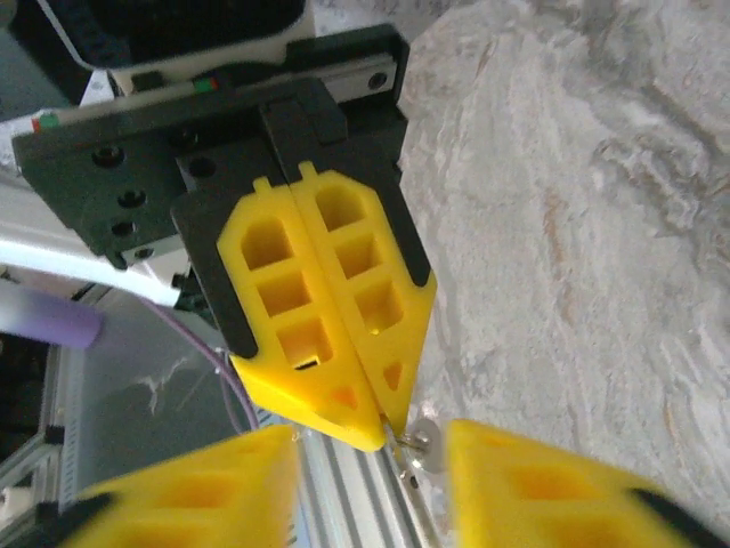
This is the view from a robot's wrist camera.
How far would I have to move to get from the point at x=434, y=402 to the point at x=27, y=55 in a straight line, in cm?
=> About 33.6 cm apart.
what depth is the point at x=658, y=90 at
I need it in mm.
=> Roughly 365 mm from the viewpoint.
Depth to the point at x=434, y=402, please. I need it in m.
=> Roughly 0.374 m.
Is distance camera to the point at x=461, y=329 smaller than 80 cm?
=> Yep.
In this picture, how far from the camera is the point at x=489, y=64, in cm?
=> The point at x=489, y=64 sits about 48.1 cm away.
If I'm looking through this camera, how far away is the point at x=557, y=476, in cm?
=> About 7.1 cm.
